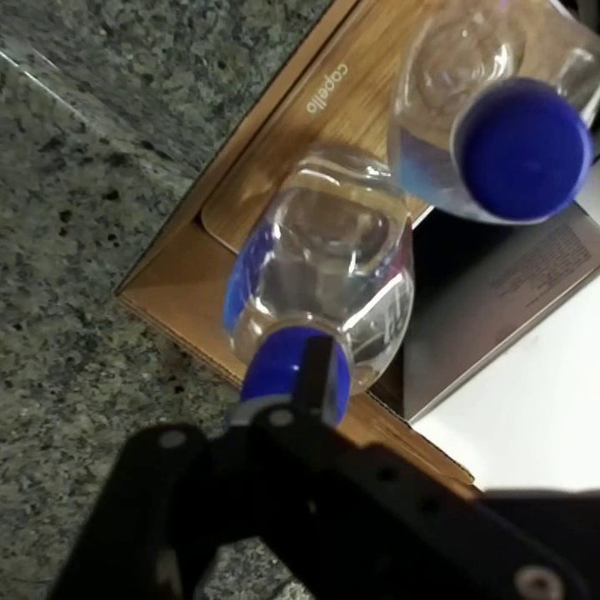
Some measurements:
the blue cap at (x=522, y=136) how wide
roughly 3.0 cm
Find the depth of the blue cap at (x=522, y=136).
roughly 12.8 cm
